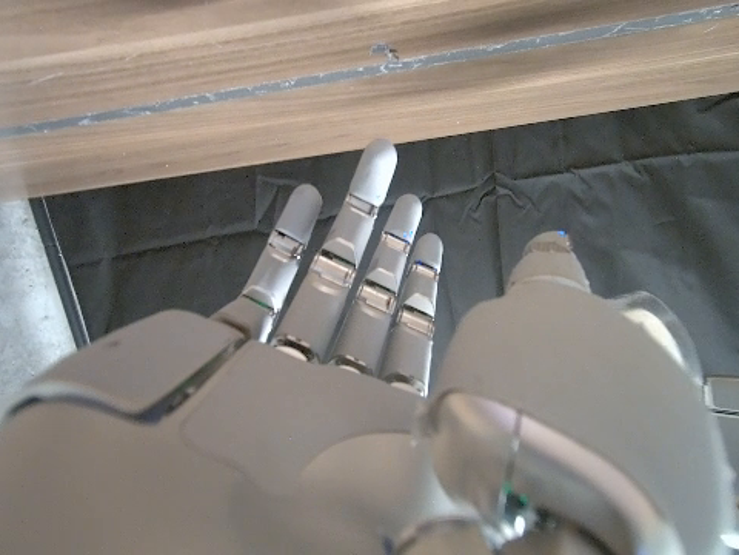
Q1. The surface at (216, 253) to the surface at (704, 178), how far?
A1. Approximately 0.819 metres.

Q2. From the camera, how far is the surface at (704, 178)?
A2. Approximately 0.549 metres.

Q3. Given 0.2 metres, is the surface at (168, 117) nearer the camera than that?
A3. No.

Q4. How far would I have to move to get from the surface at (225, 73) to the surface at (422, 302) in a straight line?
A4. Approximately 0.229 metres.

